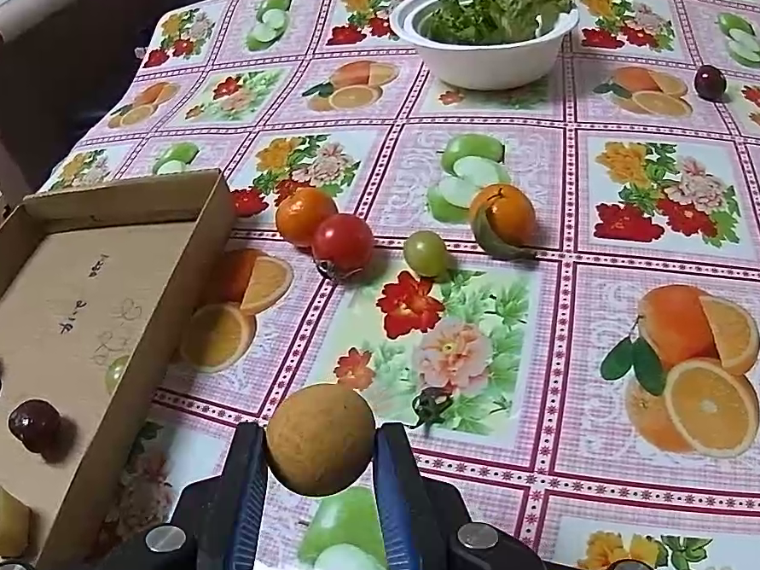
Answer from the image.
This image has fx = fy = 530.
Input: If a printer prints this photo starting from its top edge, which of the red tomato seen at (342, 245) or the round tan fruit seen at (318, 433) gets printed first?
Output: the red tomato
Input: If you crop this photo from the bottom edge upward, is the round tan fruit seen at (318, 433) the last of the two to be cut away, compared with the red tomato seen at (342, 245)?
Output: no
